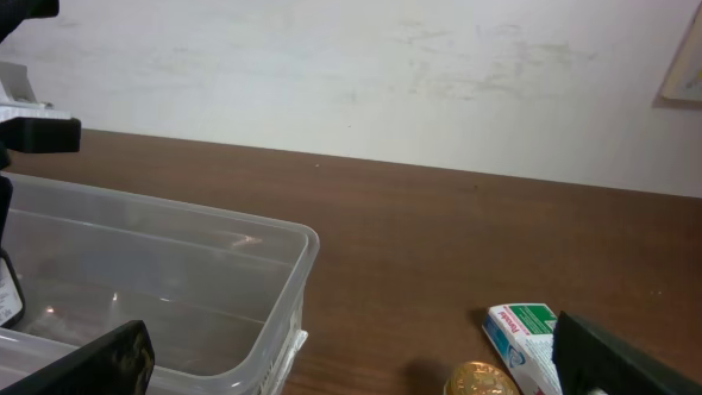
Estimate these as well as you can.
distance from camera to the spot at pixel (533, 254): 44.3 cm
distance from camera to the spot at pixel (664, 288): 40.7 cm
distance from camera to the spot at pixel (544, 264): 42.6 cm
